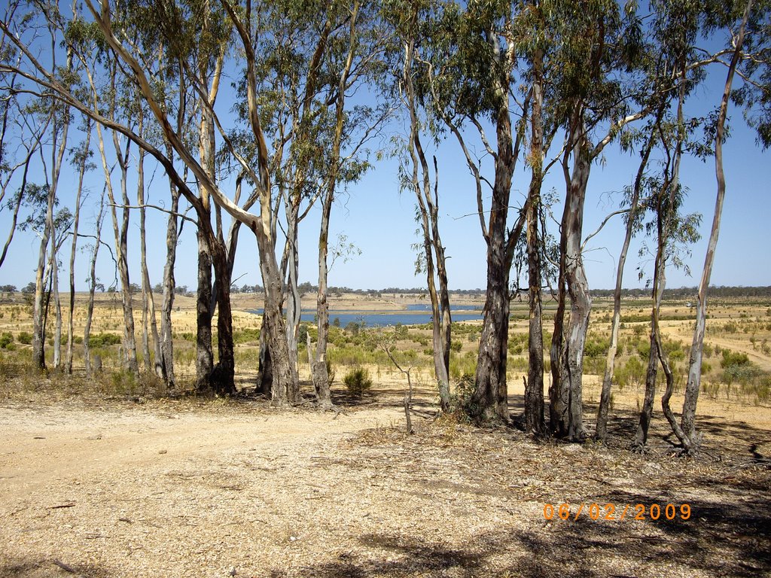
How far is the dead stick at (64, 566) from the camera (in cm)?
408.6
